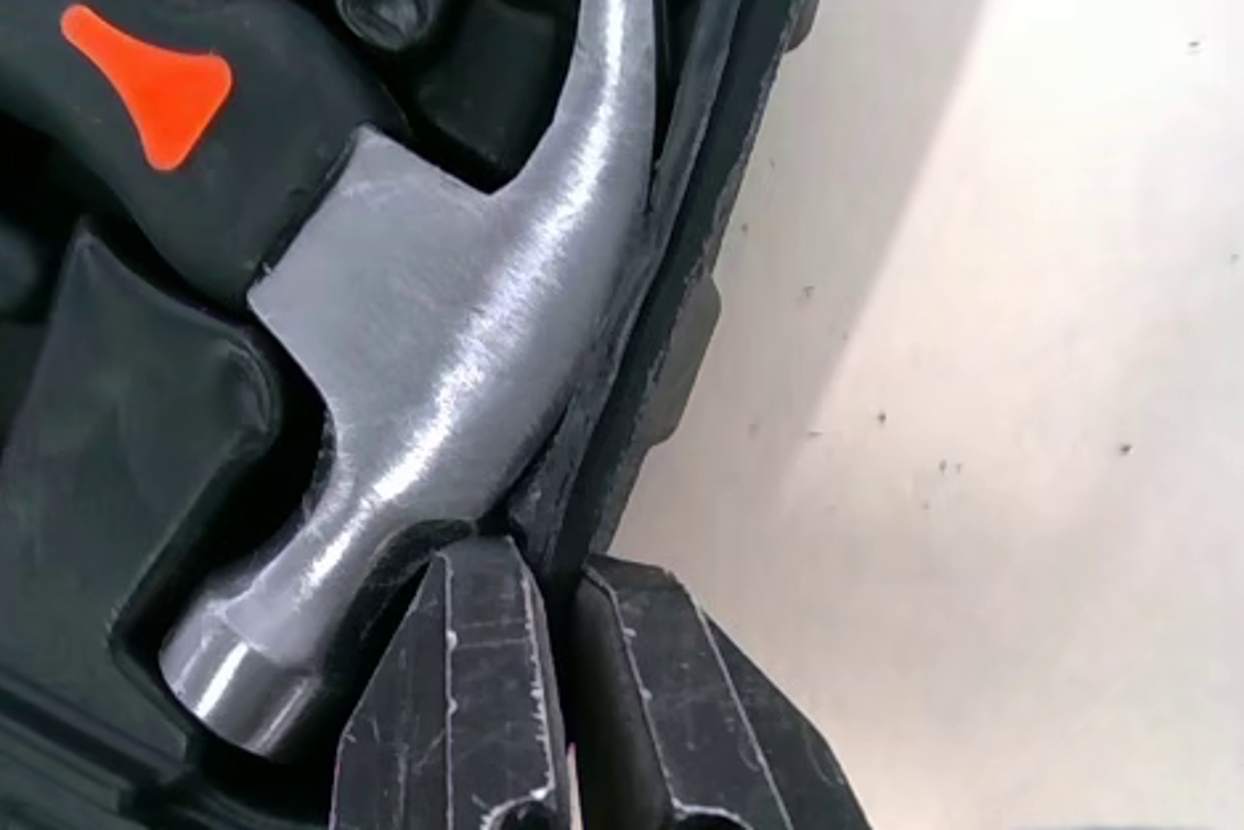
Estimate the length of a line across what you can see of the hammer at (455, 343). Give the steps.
Actual size ~ 3.3 cm
Endpoints: (297, 235), (560, 415)
Size in pixels = sqrt((560 - 297)**2 + (415 - 235)**2) = 319 px
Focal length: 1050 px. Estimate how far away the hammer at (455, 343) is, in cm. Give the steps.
Distance = focal length * actual size / size in pixels = 1050 * 3.3 / 319 = 10.9 cm
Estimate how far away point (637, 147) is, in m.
0.097
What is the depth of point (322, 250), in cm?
10.8
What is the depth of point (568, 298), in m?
0.101
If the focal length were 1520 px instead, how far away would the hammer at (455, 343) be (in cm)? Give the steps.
Distance = focal length * actual size / size in pixels = 1520 * 3.3 / 319 = 15.7 cm
